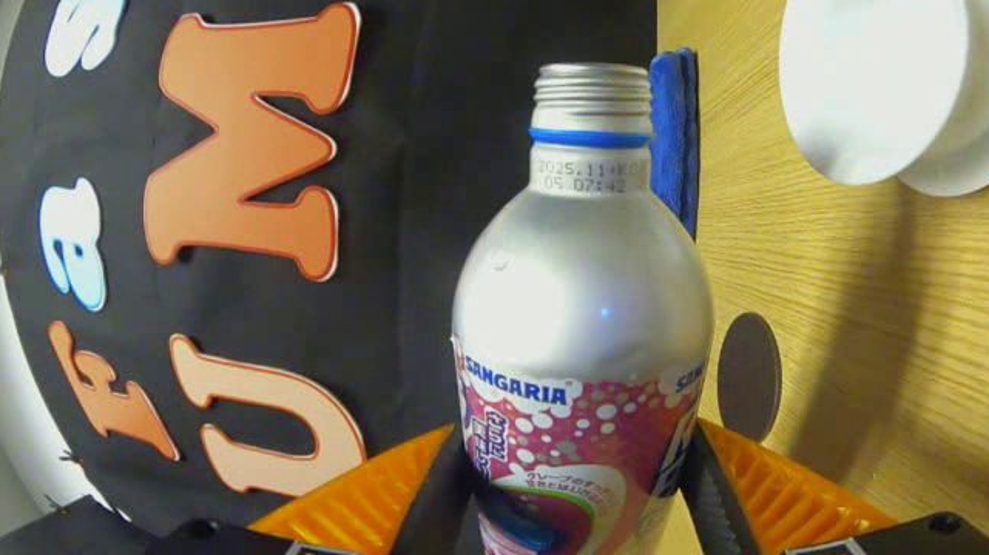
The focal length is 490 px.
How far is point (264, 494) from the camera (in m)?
0.542
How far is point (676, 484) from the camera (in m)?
0.118
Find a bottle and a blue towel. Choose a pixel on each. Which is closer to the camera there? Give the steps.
Bottle: at (582, 293), depth: about 9.2 cm
Blue towel: at (670, 73), depth: about 43.2 cm
Depths: 9.2 < 43.2
Answer: bottle
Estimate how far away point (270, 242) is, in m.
0.494
